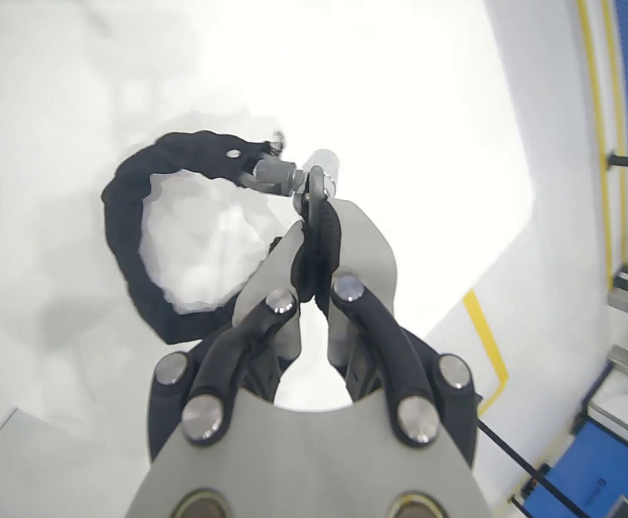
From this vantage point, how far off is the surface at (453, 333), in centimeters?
173
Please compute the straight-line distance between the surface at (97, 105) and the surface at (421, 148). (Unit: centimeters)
29
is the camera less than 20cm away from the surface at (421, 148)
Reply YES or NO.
NO.
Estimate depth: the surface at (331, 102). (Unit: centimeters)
24
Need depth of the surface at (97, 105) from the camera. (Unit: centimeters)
18
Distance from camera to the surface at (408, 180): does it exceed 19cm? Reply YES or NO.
YES.
